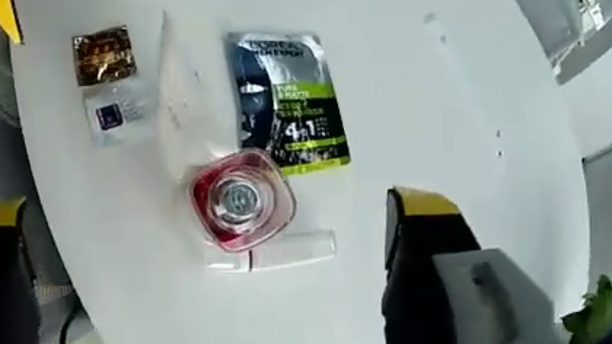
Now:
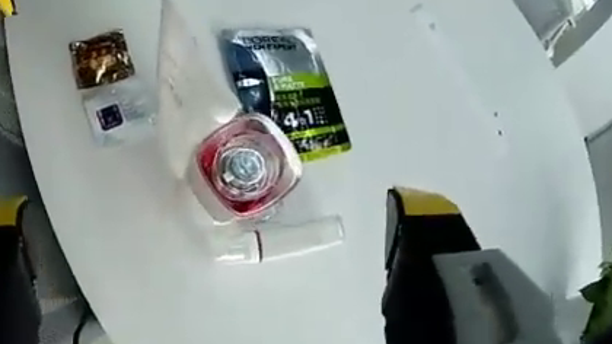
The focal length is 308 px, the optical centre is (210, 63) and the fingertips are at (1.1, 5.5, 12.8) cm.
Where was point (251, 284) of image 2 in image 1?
[245, 291]
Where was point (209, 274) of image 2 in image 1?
[202, 281]
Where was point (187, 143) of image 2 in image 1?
[184, 162]
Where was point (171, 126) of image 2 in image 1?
[169, 143]
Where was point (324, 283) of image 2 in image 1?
[313, 294]
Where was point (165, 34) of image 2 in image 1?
[165, 56]
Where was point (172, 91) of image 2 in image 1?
[171, 112]
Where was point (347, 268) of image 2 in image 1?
[342, 278]
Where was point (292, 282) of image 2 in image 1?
[286, 290]
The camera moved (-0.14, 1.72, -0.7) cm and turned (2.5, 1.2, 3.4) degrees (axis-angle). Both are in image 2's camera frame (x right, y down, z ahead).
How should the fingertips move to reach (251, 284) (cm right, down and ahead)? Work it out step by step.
In image 1: (245, 291)
Lens distortion: too large to triangulate
Depth ≈ 21.8 cm
Right of the camera ≈ 3.6 cm
Down from the camera ≈ 19.4 cm
From the fingertips = (right, down, depth) - fingertips = (3.6, 19.4, 21.8) - (1.1, 5.5, 12.8) = (2.5, 13.9, 9.0) cm
Is that point where the fingertips would close? no
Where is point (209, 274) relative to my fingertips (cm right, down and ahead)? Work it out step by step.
In image 1: (202, 281)
Lens distortion: too large to triangulate
Depth ≈ 22.0 cm
Right of the camera ≈ -0.1 cm
Down from the camera ≈ 18.2 cm
From the fingertips = (right, down, depth) - fingertips = (-0.1, 18.2, 22.0) - (1.1, 5.5, 12.8) = (-1.2, 12.7, 9.2) cm
Is that point where the fingertips would close? no
